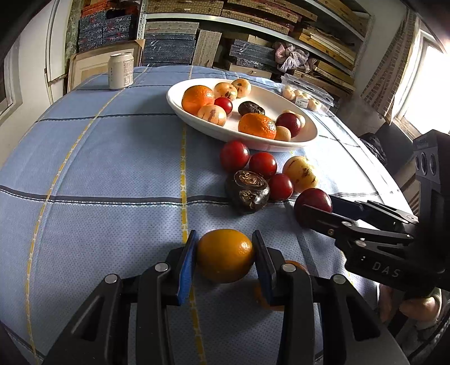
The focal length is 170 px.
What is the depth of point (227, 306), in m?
0.102
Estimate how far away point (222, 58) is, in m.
1.137
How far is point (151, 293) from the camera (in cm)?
5.8
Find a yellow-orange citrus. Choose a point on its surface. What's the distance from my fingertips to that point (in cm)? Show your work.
Where the fingertips would meet: pixel (225, 235), depth ≈ 13.1 cm
Yellow-orange citrus: pixel (224, 255), depth ≈ 9.4 cm
Forward = object depth - fingertip depth = 9.4 - 13.1 = -3.7 cm
Right of the fingertips ≈ 0.0 cm
Down from the fingertips ≈ 0.2 cm
Distance = sqrt(forward^2 + right^2 + down^2) = sqrt((-3.7)^2 + 0.0^2 + 0.2^2) = 3.7 cm
